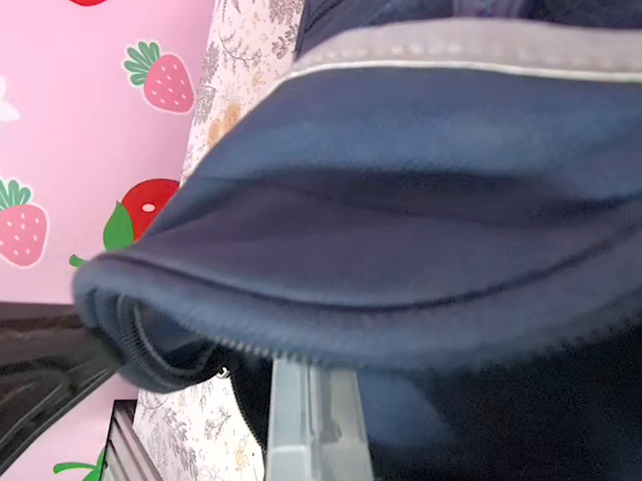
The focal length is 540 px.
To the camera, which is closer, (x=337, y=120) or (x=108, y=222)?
(x=337, y=120)

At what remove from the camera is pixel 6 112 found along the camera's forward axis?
1.971 feet

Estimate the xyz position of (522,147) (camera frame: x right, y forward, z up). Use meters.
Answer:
(0.026, 0.070, 0.011)

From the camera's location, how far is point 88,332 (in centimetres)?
13.1

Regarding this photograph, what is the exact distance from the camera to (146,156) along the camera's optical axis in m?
0.69

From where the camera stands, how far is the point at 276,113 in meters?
0.10

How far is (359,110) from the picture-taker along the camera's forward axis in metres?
0.09

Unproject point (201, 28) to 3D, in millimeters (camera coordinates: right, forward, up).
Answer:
(-152, 700, 253)

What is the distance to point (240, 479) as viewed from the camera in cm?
42.9

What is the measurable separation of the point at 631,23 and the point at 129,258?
0.09 meters

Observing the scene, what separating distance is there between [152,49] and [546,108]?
679mm

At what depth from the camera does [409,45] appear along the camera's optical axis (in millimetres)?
87

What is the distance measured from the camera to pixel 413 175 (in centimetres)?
8.1

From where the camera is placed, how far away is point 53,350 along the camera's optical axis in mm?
130

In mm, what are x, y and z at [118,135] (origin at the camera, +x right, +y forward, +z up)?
(-248, 667, 120)

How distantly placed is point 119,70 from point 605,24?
66.3 centimetres

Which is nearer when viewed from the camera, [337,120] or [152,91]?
[337,120]

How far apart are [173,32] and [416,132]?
2.208 ft

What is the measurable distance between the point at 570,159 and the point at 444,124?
0.02 meters
